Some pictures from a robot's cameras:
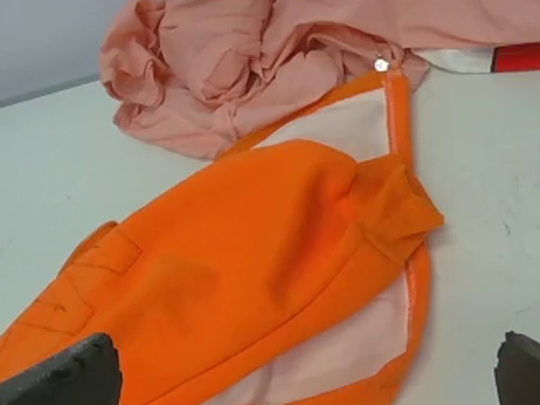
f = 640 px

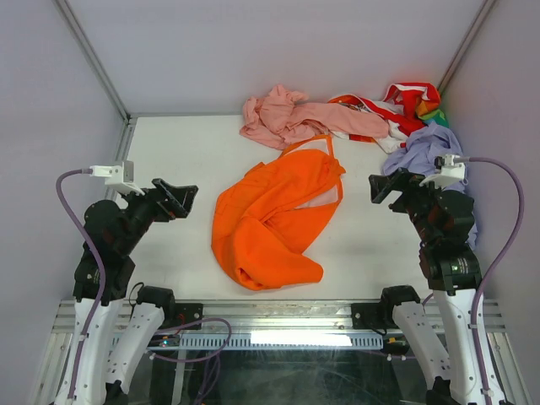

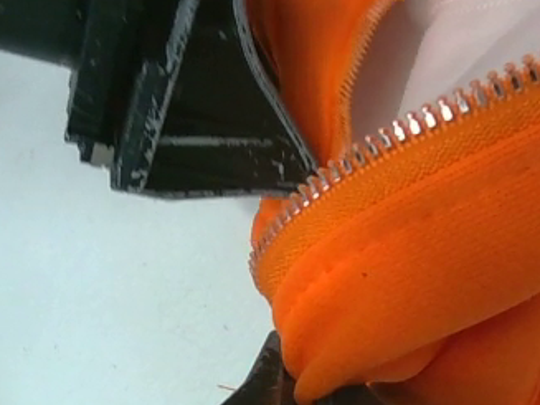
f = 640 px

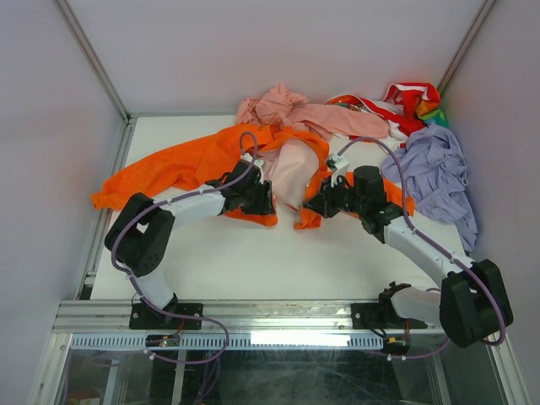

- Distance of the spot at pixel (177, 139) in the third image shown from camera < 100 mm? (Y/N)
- N
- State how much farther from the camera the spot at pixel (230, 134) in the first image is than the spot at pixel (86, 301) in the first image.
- approximately 120 mm
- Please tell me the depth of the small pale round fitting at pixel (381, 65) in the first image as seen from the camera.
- approximately 575 mm
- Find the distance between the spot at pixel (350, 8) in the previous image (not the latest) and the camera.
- approximately 251 mm
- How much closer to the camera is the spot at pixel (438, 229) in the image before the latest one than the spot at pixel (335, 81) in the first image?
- 486 mm
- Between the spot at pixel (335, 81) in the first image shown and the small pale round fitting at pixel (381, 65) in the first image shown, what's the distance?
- approximately 42 mm
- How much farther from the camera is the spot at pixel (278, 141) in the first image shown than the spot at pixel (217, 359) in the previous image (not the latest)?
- 235 mm
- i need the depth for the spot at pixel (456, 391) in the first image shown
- approximately 413 mm
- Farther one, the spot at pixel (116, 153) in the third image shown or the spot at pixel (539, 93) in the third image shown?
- the spot at pixel (116, 153) in the third image shown
